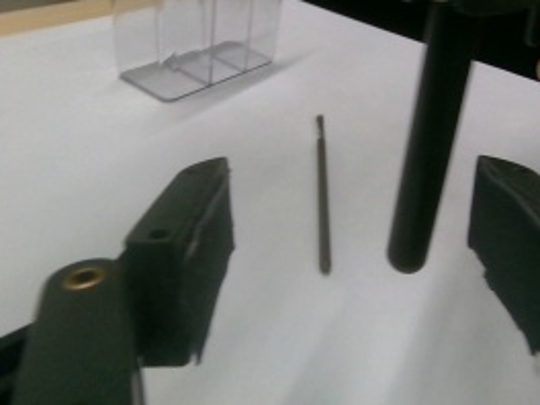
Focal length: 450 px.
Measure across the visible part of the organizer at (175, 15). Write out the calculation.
Physical size: about 12.9 cm
Opposite edges: (113, 17), (278, 12)
Apparent size = sqrt((278 - 113)^2 + (17 - 12)^2) = 165 px
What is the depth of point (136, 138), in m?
0.28
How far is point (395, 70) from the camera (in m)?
0.44
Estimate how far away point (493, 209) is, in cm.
9.0
